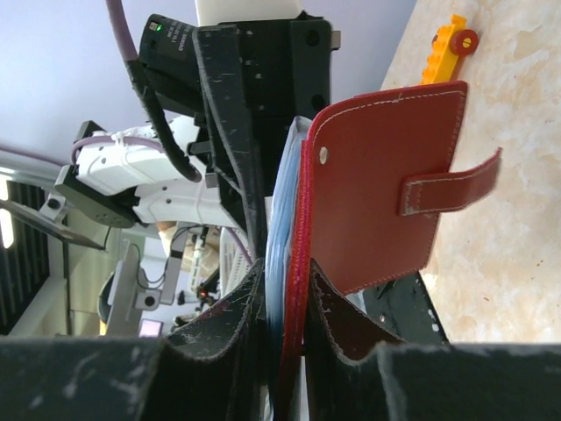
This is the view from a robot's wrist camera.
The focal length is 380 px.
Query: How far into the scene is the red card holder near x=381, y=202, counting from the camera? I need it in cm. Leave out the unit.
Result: 16.6
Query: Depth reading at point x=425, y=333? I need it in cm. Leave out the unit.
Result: 38.1
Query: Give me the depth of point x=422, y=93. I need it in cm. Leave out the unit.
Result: 14.9
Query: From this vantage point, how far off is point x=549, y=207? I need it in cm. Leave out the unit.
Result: 26.9
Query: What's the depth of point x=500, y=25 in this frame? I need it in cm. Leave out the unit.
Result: 37.0
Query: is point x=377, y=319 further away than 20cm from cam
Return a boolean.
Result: true
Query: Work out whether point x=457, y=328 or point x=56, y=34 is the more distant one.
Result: point x=56, y=34
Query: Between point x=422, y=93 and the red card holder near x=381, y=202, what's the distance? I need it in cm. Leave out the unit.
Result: 4.8
